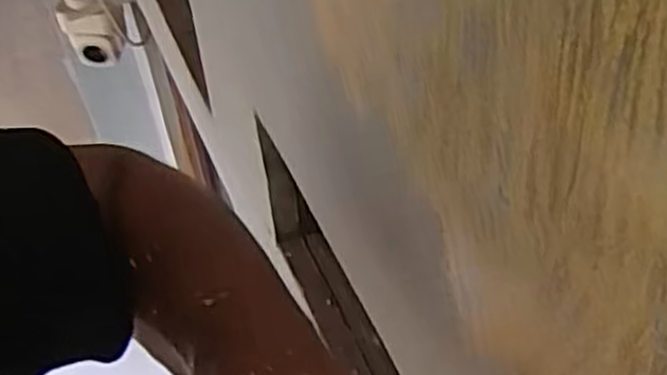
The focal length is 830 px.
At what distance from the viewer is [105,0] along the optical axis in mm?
1098

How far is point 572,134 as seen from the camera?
0.183 m

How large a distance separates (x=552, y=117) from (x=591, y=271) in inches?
1.48

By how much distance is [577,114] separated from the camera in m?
0.178

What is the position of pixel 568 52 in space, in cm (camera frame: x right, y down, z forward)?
(4.8, -2.7, 17.4)

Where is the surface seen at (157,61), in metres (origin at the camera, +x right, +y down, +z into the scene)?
(-0.242, -0.170, 1.174)

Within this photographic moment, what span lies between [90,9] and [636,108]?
3.335 feet

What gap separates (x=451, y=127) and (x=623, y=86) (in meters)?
0.087

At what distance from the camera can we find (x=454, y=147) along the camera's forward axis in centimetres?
24.9

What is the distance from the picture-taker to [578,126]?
0.180 meters

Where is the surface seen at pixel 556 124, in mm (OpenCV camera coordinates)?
(50, -14, 189)

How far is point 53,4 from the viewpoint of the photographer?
1111mm

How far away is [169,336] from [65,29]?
2.784ft

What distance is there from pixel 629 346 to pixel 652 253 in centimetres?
3.3

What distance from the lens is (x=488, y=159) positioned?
231 millimetres

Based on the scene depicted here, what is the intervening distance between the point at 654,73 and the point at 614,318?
0.066 metres

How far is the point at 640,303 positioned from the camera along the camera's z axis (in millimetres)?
179

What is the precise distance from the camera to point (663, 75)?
14.6cm
